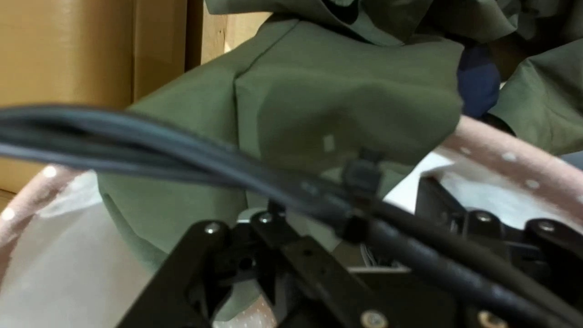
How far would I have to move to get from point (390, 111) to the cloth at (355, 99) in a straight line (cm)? about 1.5 cm
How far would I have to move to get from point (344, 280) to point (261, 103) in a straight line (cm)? about 9.8 cm
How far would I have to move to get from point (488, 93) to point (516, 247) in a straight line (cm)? about 31.1 cm
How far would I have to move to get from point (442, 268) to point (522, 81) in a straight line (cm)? about 39.6 cm
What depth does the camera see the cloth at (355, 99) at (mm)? about 140 mm
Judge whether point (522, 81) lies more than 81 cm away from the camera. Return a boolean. false
